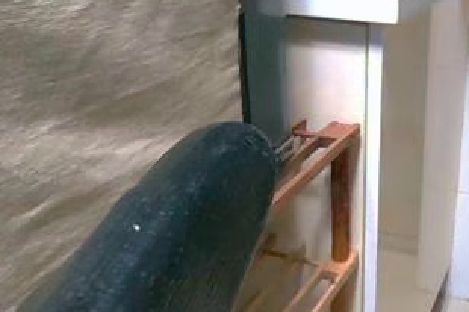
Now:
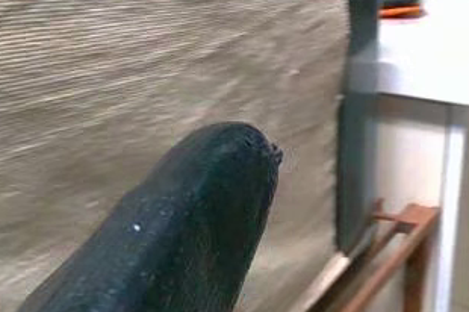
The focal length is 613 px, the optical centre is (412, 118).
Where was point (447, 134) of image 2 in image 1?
[366, 53]
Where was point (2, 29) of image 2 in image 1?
out of view
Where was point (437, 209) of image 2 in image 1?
[358, 125]
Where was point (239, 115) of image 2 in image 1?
[126, 10]
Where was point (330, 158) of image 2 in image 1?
[233, 64]
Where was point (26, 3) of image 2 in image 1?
out of view
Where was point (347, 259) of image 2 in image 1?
hidden
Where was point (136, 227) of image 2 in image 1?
on the gripper
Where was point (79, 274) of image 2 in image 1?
on the gripper
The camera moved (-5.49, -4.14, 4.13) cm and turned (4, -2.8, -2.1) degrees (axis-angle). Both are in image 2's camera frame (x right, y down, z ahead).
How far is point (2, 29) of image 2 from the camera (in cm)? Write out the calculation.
Match in image 1: out of view, so can't triangulate
Depth by eye ≈ 20.1 cm
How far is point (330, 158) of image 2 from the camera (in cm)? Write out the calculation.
Match in image 1: (233, 64)
Lens distortion: small
Corrected for the turn = (233, 64) rotated by (-4, 2.8, 2.1) degrees = (267, 101)
Parallax in x = 267 - 330 = -63 px
Pixels from centre = 267 - 412 = -145 px
Depth = (focal length · move right - pixels from centre · move ahead) / parallax = (613 · (-5.49) - (-145) · 4.13) / (-63) = (-3365.37 - (-598.85)) / (-63) = -2766.52 / (-63) = 43.9 cm
